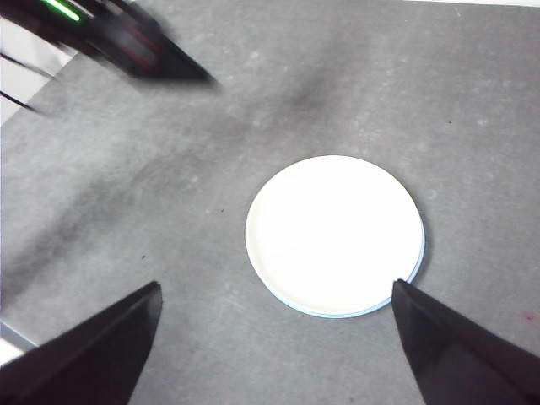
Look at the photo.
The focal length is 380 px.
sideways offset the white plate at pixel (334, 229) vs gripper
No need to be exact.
Right by 7 centimeters.
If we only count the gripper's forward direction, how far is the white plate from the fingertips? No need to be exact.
32 centimeters.
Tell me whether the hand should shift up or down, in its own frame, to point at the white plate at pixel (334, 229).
Down.
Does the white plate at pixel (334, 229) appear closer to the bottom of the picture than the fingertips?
No.
